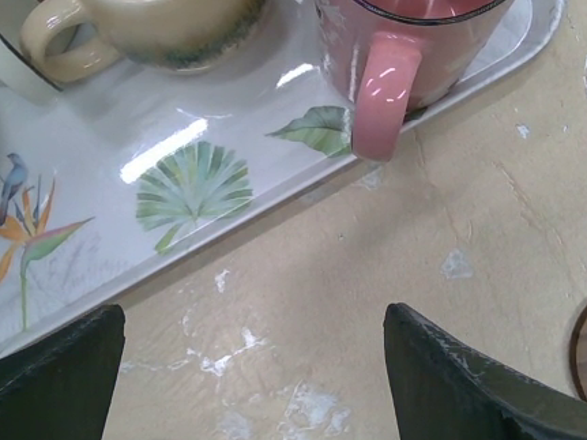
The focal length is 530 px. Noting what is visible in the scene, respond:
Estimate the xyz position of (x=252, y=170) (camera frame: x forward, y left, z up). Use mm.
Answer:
(309, 24, 28)

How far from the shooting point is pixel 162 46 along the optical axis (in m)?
0.254

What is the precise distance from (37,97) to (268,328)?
173mm

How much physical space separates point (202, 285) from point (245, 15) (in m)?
0.150

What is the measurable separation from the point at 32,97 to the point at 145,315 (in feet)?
0.443

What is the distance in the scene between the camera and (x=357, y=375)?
11.62 inches

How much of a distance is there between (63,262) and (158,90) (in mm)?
118

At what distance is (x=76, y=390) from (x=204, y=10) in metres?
0.185

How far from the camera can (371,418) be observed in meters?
0.292

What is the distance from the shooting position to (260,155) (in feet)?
1.017

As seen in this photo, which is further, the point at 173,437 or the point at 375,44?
the point at 173,437

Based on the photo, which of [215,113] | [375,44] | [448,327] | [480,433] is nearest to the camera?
[480,433]

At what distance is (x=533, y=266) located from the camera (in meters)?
0.293

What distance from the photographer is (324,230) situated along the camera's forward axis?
1.006 feet

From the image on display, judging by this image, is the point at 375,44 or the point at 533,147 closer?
the point at 375,44

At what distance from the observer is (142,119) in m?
0.319

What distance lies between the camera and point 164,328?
309 millimetres

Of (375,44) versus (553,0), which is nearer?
(375,44)

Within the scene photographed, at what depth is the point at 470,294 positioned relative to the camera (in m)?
0.294

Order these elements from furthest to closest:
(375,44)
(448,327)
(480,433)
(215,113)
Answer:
1. (215,113)
2. (448,327)
3. (375,44)
4. (480,433)

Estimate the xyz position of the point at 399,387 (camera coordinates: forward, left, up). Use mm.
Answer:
(131, -26, -42)

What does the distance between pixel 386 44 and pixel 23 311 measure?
0.850 ft

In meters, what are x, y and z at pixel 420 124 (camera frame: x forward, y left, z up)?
(0.308, -0.073, 0.055)
